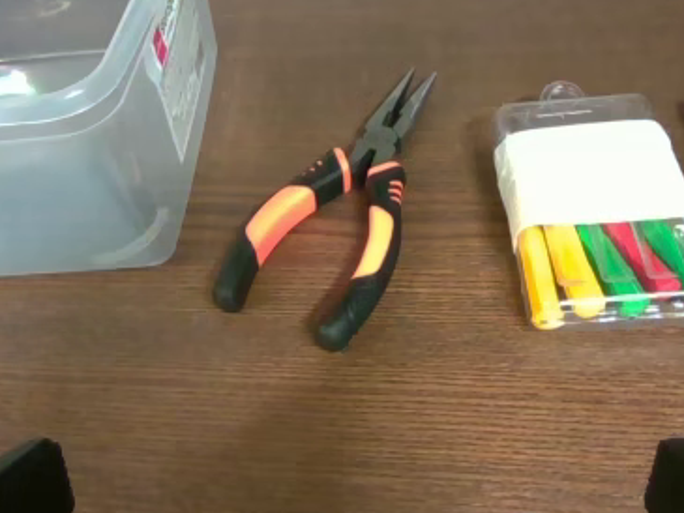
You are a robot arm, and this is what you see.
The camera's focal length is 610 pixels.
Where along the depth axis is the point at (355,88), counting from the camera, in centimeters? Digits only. 32.6
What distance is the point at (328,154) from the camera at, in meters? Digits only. 0.279
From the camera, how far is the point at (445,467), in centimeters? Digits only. 20.2
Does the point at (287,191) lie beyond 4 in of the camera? Yep.
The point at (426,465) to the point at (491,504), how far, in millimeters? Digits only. 24
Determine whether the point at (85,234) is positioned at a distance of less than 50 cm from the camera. Yep.
